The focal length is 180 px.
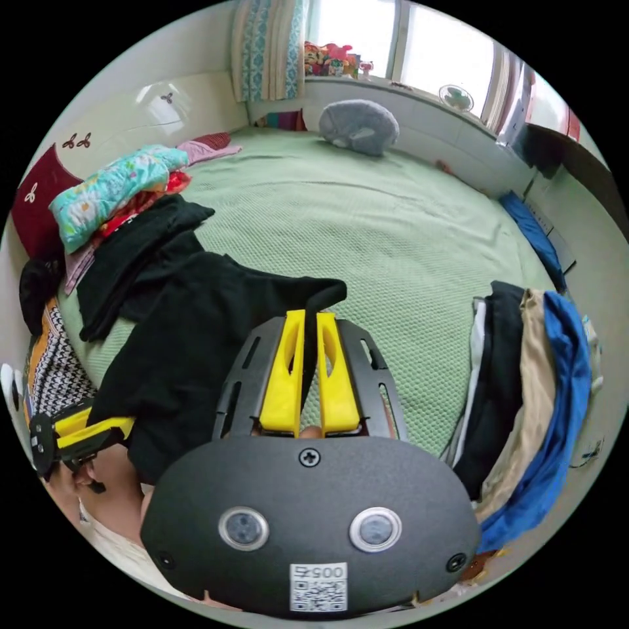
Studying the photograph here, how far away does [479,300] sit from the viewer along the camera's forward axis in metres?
0.243

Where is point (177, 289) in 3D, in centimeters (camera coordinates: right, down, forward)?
(-20.9, -4.1, 22.6)

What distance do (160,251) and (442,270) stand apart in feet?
1.741

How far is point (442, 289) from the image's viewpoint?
0.879 feet

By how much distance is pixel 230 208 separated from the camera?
0.340 metres

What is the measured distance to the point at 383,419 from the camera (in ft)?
0.192

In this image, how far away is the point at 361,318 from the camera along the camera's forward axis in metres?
0.243

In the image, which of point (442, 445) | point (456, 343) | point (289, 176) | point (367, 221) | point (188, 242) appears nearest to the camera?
point (442, 445)

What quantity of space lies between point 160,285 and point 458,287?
0.520 meters

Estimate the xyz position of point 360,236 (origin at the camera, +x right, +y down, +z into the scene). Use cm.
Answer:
(8.0, -14.7, 31.2)

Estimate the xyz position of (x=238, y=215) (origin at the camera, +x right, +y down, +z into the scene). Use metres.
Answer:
(-0.165, -0.212, 0.327)

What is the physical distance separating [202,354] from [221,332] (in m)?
0.037

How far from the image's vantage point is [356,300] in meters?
0.254

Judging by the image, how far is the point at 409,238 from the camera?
1.062 feet

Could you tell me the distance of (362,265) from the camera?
0.289 m

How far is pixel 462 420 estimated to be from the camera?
0.163 metres

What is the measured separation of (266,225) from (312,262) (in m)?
0.126

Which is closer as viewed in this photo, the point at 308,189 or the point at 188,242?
the point at 188,242

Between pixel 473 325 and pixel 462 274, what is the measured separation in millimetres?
117

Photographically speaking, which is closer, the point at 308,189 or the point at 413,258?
the point at 413,258

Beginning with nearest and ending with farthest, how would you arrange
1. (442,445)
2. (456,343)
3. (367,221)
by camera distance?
(442,445), (456,343), (367,221)

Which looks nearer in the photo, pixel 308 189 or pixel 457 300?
pixel 457 300

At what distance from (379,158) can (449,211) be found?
48.7 centimetres
